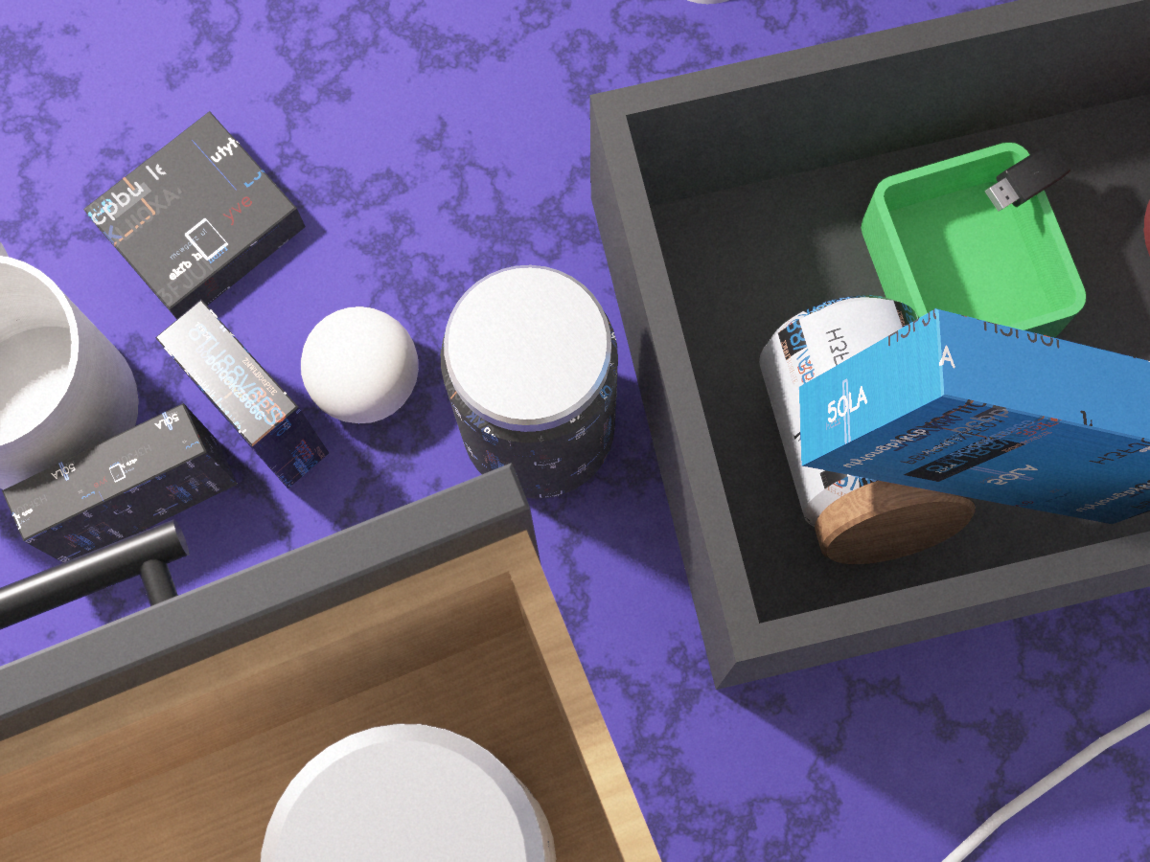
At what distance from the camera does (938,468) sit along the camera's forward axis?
69.8 cm

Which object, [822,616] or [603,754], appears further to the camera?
[822,616]

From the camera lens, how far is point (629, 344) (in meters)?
0.836

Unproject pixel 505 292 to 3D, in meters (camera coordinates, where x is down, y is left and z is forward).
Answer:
(-0.058, 0.029, 0.701)

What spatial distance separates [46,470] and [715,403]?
0.320 metres

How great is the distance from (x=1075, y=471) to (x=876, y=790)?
18.9 cm

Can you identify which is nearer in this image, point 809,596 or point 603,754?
point 603,754

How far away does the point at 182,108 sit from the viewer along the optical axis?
0.877 meters

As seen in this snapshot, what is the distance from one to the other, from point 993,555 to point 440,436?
0.278 m

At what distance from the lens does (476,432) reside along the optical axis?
72.0 cm

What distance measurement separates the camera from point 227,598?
1.283 feet

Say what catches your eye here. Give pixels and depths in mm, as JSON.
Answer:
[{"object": "ball", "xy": [359, 365], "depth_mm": 783}]

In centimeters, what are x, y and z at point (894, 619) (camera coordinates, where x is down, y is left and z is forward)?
(7.8, -13.2, 68.6)

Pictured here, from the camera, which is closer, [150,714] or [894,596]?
[150,714]

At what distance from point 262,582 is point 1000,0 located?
2.088 feet

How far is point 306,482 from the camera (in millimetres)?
827

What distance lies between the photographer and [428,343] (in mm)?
843

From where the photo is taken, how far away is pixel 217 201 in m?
0.834
